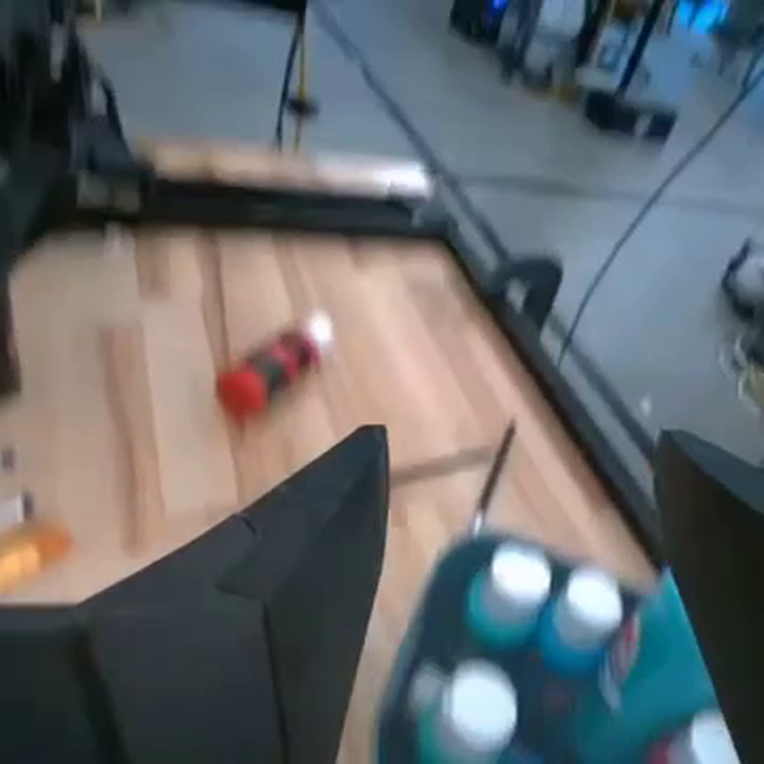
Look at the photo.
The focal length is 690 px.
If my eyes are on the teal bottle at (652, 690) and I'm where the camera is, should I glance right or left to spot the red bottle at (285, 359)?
Left

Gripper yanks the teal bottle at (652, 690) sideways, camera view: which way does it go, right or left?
Left

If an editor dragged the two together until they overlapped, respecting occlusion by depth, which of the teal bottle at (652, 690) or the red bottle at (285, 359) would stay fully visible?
The teal bottle

